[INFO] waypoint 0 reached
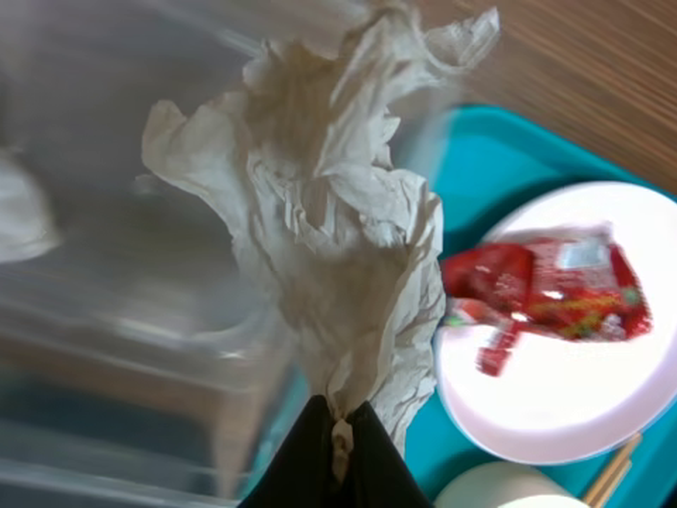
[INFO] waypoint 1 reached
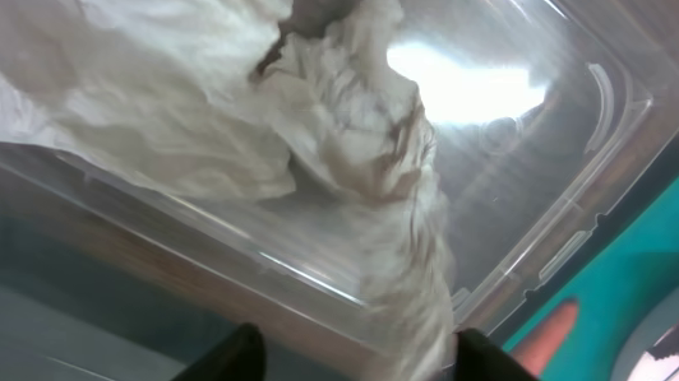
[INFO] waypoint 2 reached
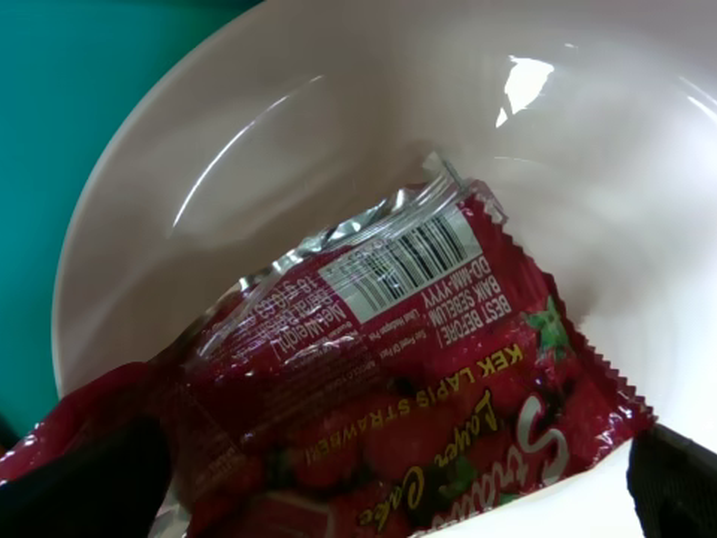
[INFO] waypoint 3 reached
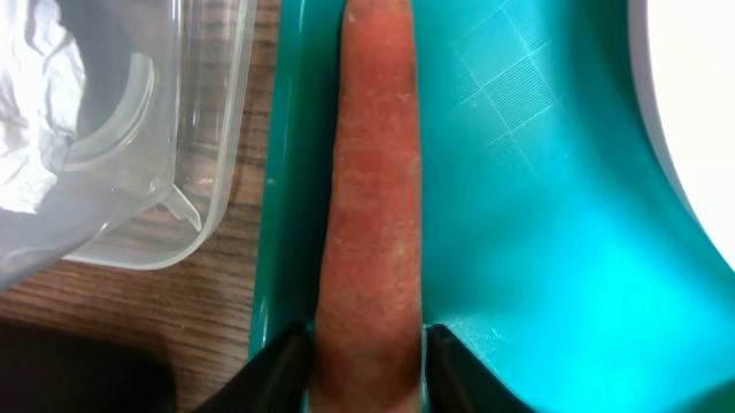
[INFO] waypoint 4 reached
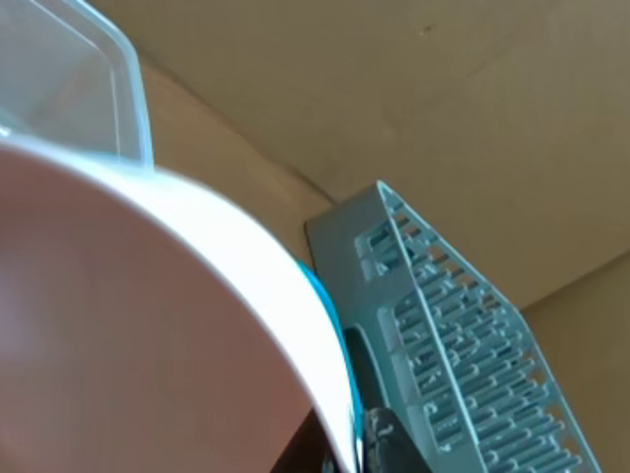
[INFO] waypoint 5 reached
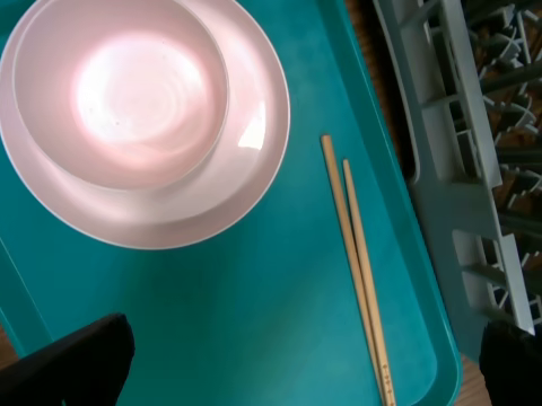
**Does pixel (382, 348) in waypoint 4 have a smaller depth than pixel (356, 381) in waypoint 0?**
No.

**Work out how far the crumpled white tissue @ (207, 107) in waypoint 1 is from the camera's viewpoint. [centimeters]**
16.2

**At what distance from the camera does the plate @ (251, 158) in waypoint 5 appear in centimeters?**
27.1

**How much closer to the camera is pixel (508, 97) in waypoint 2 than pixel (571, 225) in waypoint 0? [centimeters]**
17.5

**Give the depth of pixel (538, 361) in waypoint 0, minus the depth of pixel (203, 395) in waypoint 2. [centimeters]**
20.7

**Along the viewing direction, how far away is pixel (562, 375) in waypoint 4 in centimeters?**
112.5

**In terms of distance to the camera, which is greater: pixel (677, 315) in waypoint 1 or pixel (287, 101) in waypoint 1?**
pixel (677, 315) in waypoint 1

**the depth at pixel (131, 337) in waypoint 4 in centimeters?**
14.2

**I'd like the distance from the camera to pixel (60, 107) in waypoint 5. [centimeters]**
25.1

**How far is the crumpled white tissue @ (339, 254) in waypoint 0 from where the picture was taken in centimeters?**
9.1

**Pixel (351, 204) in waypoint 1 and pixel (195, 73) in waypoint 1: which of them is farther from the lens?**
pixel (351, 204) in waypoint 1

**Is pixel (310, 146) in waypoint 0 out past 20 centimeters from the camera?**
No.

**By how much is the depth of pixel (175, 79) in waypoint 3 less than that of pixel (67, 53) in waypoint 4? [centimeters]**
24.6

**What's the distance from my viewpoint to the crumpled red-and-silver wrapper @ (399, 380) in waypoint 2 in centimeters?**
8.4

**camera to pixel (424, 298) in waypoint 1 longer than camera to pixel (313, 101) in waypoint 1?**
Yes.

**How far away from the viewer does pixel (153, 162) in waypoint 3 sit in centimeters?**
9.7

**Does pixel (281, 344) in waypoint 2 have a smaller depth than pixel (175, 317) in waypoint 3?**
Yes.

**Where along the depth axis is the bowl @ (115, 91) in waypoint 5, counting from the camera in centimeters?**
26.3

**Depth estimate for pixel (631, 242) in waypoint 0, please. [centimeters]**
27.8

